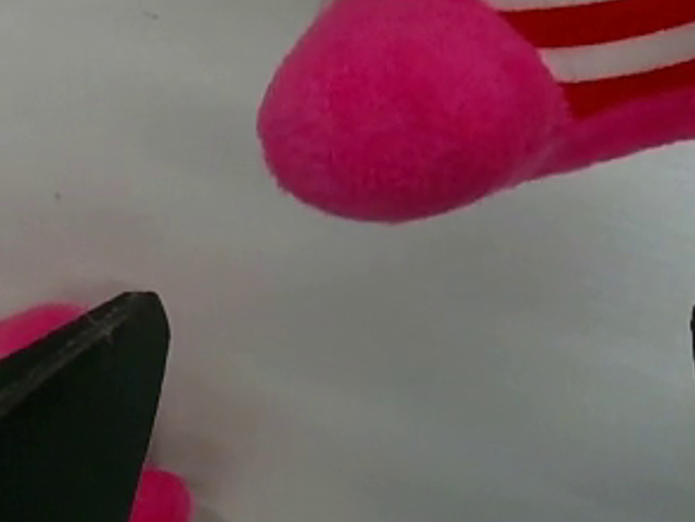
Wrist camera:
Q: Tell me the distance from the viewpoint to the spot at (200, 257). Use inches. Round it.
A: 15 inches
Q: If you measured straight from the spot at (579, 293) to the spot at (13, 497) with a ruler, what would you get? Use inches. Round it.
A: 10 inches
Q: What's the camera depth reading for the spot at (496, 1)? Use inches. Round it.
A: 5 inches
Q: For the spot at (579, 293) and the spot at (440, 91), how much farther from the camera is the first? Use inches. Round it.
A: 9 inches
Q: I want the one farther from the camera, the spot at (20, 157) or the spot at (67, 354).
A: the spot at (20, 157)
